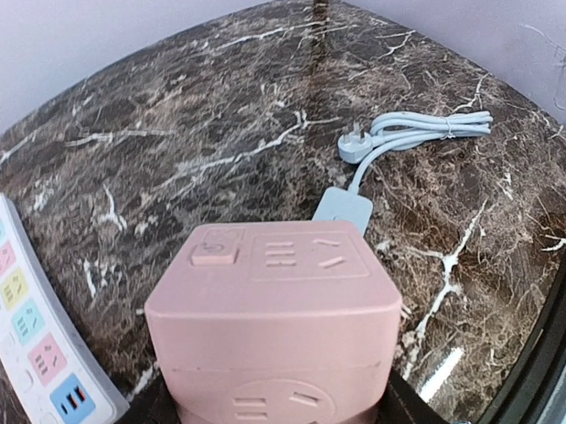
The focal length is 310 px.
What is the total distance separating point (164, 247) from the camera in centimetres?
26.9

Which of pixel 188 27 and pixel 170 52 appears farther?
pixel 188 27

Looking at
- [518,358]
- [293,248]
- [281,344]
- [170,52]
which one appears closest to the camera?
[281,344]

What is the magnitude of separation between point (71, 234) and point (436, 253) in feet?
1.186

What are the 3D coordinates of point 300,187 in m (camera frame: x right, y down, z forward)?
(0.017, -0.024, 0.305)

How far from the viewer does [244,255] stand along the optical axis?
87 mm

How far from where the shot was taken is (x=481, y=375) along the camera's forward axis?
0.200m

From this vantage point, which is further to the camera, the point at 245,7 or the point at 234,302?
the point at 245,7

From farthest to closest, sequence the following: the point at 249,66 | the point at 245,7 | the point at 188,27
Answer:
1. the point at 245,7
2. the point at 188,27
3. the point at 249,66

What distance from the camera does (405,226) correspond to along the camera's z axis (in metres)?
0.280

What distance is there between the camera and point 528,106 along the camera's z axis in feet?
1.334

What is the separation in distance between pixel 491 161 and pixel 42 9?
27.66 inches

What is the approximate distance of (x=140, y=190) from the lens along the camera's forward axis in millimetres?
304

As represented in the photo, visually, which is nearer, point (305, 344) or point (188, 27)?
point (305, 344)

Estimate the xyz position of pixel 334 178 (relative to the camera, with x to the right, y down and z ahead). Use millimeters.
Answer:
(51, -33, 311)

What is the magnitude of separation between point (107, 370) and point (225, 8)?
2.230ft

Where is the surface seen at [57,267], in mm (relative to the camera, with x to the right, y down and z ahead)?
(-225, 55, 254)

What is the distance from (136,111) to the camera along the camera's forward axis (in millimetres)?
378

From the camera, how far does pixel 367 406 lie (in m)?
0.069

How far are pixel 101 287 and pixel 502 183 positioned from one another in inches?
17.43

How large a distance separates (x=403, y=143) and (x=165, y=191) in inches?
9.81

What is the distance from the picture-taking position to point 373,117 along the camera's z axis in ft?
1.198

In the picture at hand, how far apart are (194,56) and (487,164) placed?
46.0cm
